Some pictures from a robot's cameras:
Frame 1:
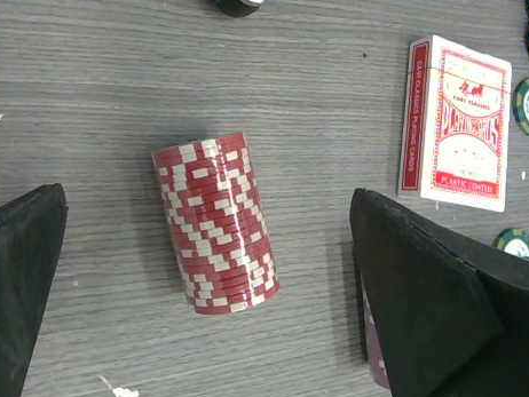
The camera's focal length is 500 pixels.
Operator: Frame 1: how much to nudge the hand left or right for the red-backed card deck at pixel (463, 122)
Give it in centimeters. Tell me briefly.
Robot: About 14.2 centimetres to the right.
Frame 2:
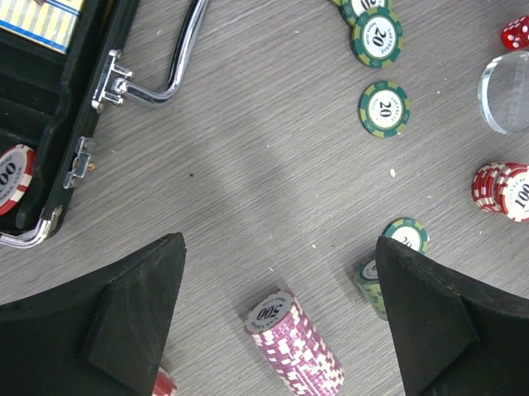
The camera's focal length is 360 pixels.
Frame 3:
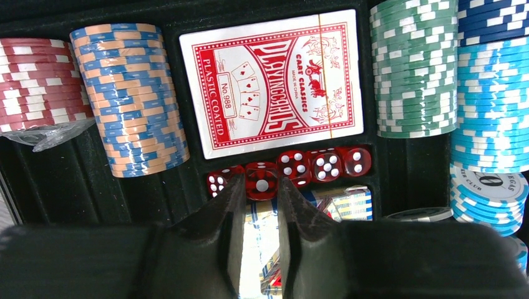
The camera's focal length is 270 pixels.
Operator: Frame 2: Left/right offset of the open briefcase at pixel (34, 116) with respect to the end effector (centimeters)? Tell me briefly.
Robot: Best guess: 13.5 centimetres to the left.
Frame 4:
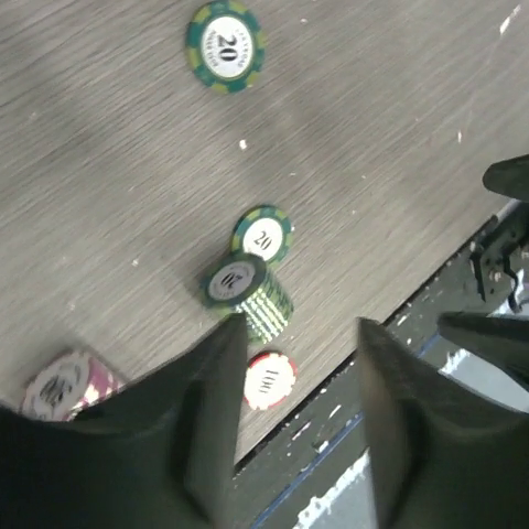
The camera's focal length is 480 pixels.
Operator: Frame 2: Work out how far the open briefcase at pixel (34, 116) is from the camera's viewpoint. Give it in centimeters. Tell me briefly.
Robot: Somewhere near 19.5 centimetres.
